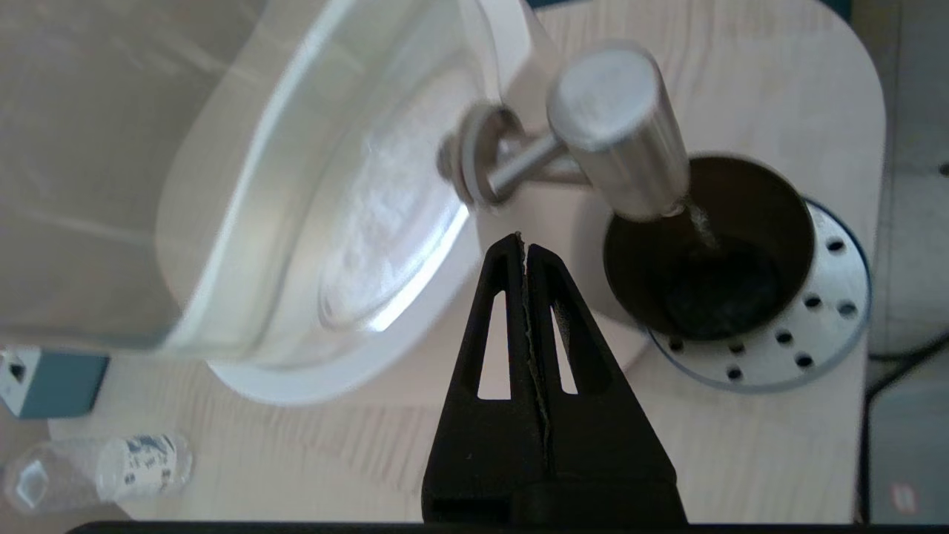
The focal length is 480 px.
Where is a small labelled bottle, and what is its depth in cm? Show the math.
Location: (74, 473)
Edges: (93, 438), (101, 503)
Size in the image = sqrt((101 - 93)**2 + (503 - 438)**2) = 65 px
Physical size ~ 7.0 cm
Distance = focal length * physical size / size in the image = 480 * 7.0 / 65 = 51.7 cm
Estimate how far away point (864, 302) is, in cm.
24.8
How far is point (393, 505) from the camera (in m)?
0.42
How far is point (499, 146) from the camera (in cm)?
14.8
